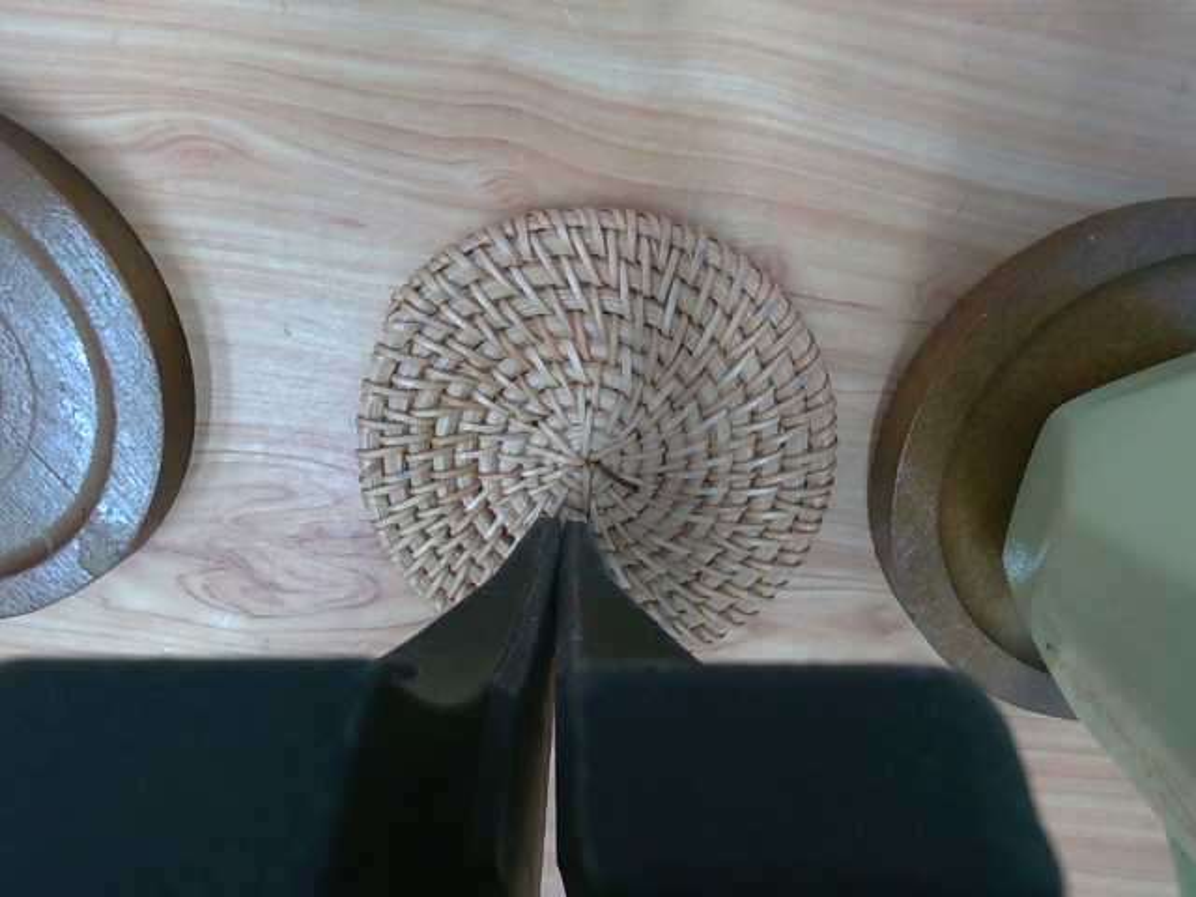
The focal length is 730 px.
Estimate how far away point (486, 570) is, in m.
0.154
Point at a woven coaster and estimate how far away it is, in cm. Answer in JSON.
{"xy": [591, 365], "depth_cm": 14.0}
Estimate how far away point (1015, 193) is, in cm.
13.5
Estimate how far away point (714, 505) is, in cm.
14.9
